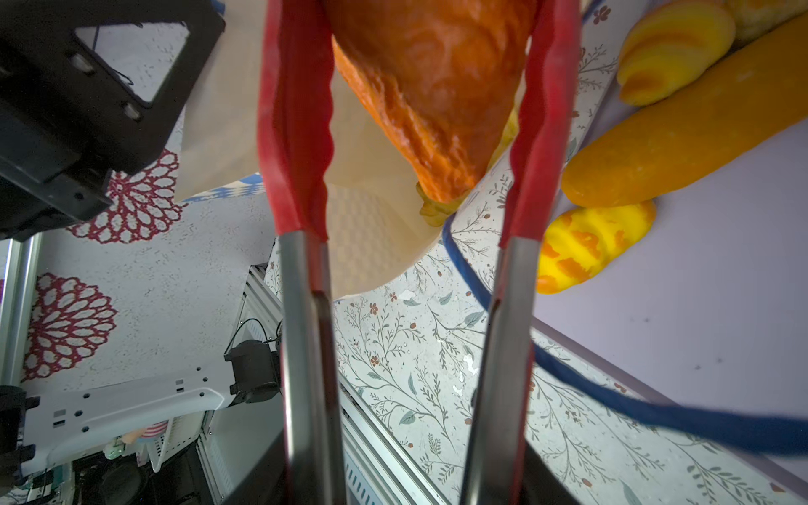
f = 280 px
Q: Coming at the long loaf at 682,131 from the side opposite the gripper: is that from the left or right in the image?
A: right
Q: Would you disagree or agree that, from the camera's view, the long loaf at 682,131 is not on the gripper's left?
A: agree
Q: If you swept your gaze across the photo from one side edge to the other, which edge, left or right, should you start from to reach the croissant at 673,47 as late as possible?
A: left
